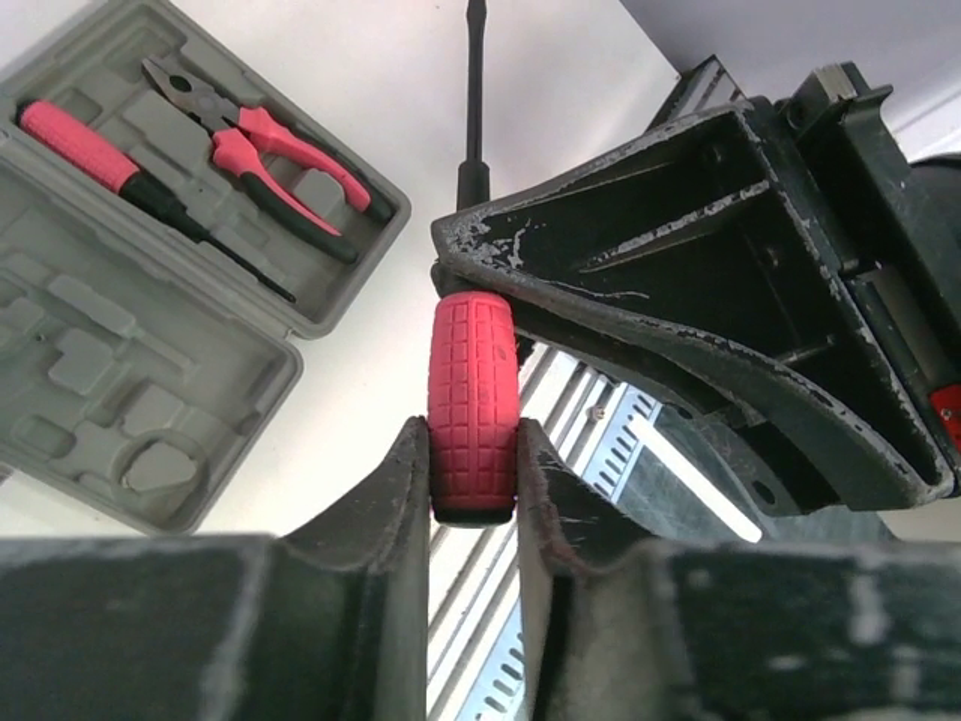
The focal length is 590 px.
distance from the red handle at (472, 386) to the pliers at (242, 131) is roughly 29.4 cm
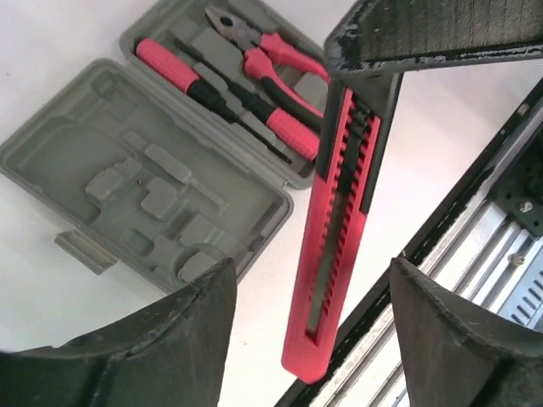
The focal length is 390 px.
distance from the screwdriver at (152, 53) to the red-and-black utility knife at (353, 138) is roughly 25.6 cm
